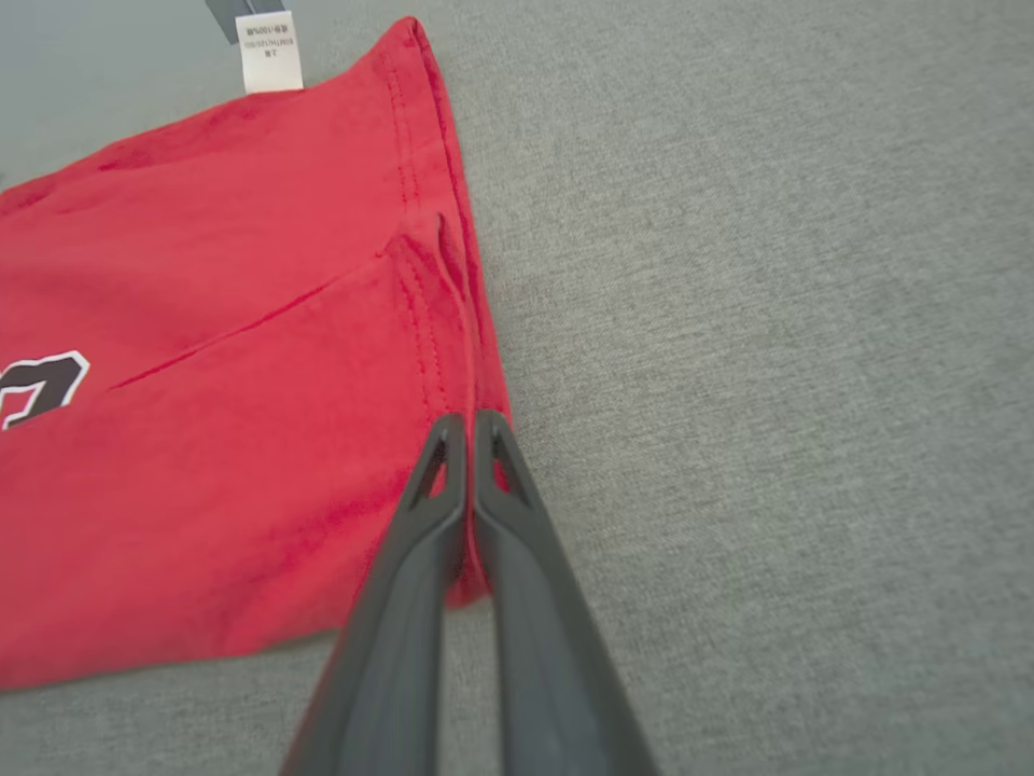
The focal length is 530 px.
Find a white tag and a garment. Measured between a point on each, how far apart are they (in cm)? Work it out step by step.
White tag: pixel (264, 28), depth ≈ 23.2 cm
Garment: pixel (154, 354), depth ≈ 17.7 cm
Gap across the image ≈ 14.9 cm
Depth gap = 23.2 - 17.7 = 5.5 cm
Total distance = √(gap across the image² + depth gap²) = √(14.9² + 5.5²) = 15.9 cm
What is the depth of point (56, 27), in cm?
55.4
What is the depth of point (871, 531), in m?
0.11
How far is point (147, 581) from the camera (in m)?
0.14
